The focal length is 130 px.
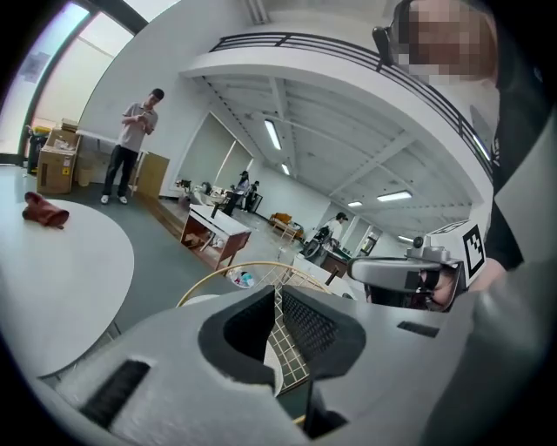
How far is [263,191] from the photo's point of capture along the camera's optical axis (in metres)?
5.557

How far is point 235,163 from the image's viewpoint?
5.027 m

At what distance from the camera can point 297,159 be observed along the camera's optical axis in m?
4.462

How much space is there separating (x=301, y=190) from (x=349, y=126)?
11.312 feet

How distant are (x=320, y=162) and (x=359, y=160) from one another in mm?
1389

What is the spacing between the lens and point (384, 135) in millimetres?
1427

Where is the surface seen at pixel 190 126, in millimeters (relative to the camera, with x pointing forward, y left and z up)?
(2336, 2066, 2255)

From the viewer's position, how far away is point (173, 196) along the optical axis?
2.964 m

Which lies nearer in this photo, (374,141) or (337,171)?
(374,141)

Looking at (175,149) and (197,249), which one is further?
(175,149)

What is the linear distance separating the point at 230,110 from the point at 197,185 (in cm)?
248.5

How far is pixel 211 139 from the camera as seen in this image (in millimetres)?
3294

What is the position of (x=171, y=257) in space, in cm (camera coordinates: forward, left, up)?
(105.6, 103.6, -33.9)

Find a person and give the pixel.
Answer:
(131, 144)

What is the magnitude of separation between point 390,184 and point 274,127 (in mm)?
2929

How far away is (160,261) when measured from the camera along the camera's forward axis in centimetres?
92.2

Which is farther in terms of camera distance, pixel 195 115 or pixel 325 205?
pixel 325 205

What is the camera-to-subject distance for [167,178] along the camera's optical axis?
8.319ft
